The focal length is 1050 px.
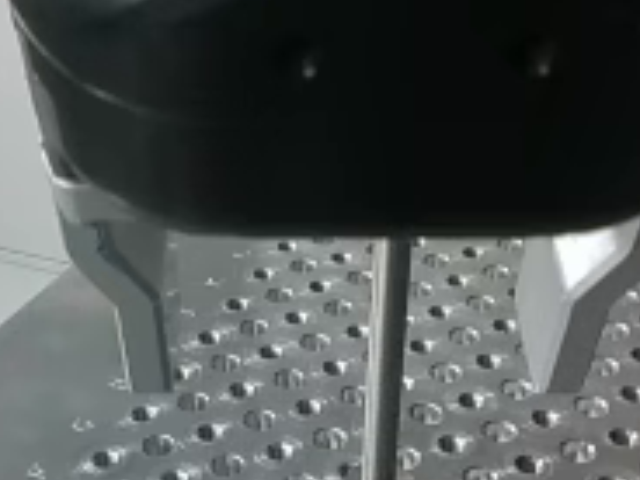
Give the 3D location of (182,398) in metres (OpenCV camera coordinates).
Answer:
(-0.038, 0.044, 0.291)

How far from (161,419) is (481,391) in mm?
90

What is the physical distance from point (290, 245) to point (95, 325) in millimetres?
77

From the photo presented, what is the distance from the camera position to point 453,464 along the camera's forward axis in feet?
0.884

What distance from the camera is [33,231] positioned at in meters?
1.639

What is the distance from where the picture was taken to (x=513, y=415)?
28.8 cm

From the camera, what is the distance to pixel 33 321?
0.321 m

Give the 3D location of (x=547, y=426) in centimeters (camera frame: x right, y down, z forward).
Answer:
(6.2, 5.1, 29.0)

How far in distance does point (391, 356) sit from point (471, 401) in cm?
8.0

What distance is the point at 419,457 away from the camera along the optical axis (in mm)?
273

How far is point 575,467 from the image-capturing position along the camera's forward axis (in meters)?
0.270

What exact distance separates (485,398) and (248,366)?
0.068 m

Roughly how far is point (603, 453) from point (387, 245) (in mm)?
102

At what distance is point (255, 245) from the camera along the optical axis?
14.36 inches

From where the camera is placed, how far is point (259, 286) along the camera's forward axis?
0.342 metres

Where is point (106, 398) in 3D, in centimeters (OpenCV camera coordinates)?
(-5.9, 4.4, 28.9)

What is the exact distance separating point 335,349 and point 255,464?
0.056 meters

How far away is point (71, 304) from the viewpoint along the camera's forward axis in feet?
1.085
